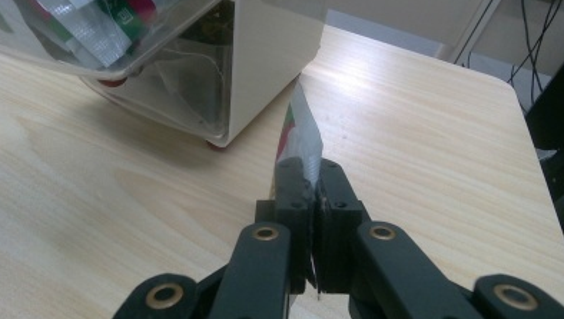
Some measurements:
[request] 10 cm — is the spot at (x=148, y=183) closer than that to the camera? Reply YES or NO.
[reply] NO
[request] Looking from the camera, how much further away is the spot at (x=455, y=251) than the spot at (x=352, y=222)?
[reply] 10.8 cm
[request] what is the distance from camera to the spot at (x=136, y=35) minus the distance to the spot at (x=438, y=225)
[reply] -10.2 cm
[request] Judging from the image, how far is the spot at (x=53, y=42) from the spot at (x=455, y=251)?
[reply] 21.2 cm
